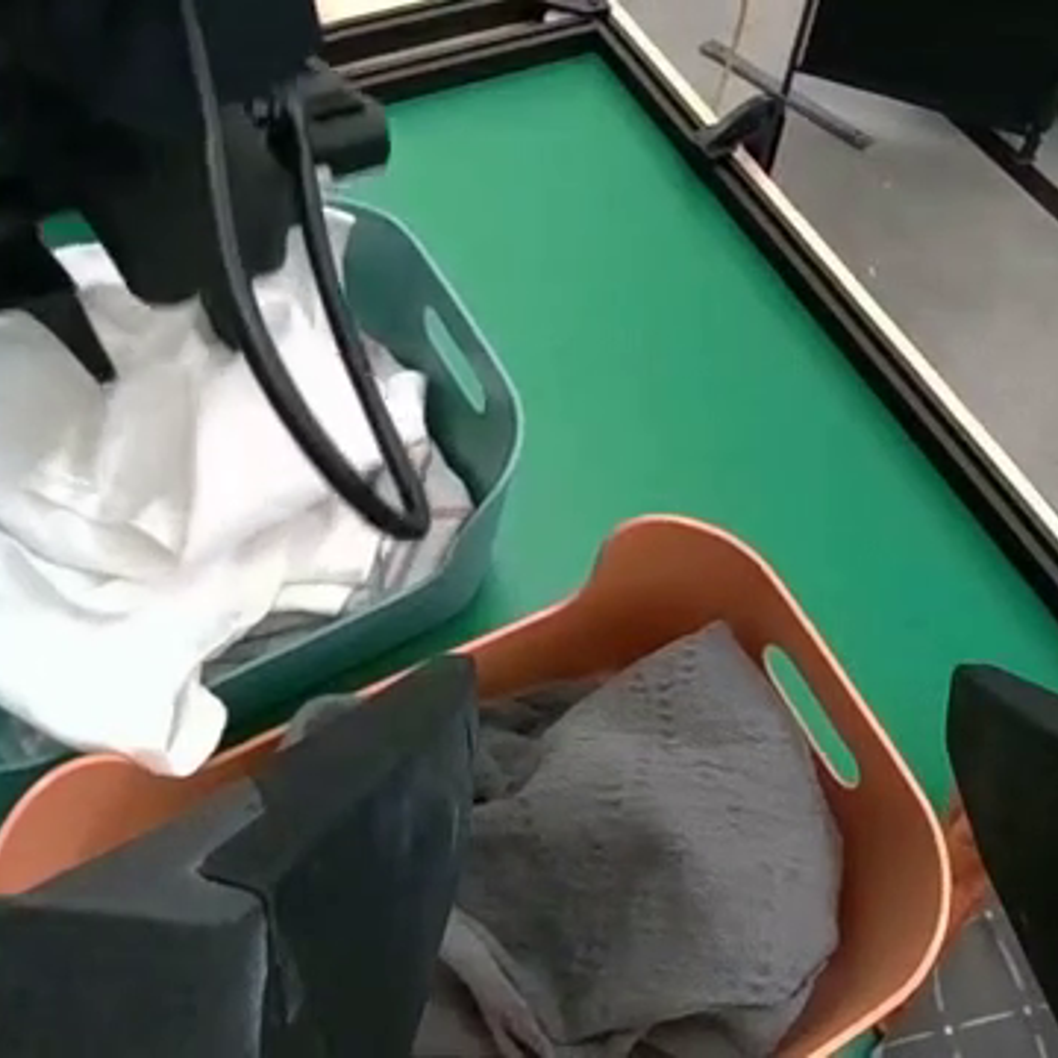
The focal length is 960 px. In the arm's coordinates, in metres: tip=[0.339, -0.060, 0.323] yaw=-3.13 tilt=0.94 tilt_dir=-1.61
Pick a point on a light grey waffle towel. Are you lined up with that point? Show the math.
Light grey waffle towel: at (642, 924)
Spot straight below the gripper: (616, 983)
Error right in the picture ~ 0.008 m
Error up in the picture ~ 0.016 m
Picture right, in the arm's axes = (cos(yaw), sin(yaw)) = (cos(-3.13), sin(-3.13)) = (-1.000, -0.012)
Picture up, in the arm's axes = (-sin(yaw), cos(yaw)) = (0.012, -1.000)
Move = error right * picture right + error up * picture up = 0.008 * (-1.000, -0.012) + 0.016 * (0.012, -1.000) = (-0.008, -0.016) m
Target = tip + move = (0.339, -0.060) + (-0.008, -0.016) = (0.331, -0.076) m
Distance to move = sqrt((-0.008)**2 + (-0.016)**2) = 0.018 m
Lined up (within 0.02 m)? 0.018 < 0.02, so yes
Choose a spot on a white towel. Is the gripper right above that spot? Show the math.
White towel: at (95, 524)
Spot straight below the gripper: (616, 983)
Error right in the picture ~ -0.198 m
Error up in the picture ~ 0.152 m
Picture right, in the arm's axes = (cos(yaw), sin(yaw)) = (cos(-3.13), sin(-3.13)) = (-1.000, -0.012)
Picture up, in the arm's axes = (-sin(yaw), cos(yaw)) = (0.012, -1.000)
Move = error right * picture right + error up * picture up = -0.198 * (-1.000, -0.012) + 0.152 * (0.012, -1.000) = (0.200, -0.150) m
Target = tip + move = (0.339, -0.060) + (0.200, -0.150) = (0.539, -0.210) m
Distance to move = sqrt(0.200**2 + (-0.150)**2) = 0.250 m
Lined up (within 0.02 m)? 0.250 >= 0.02, so no
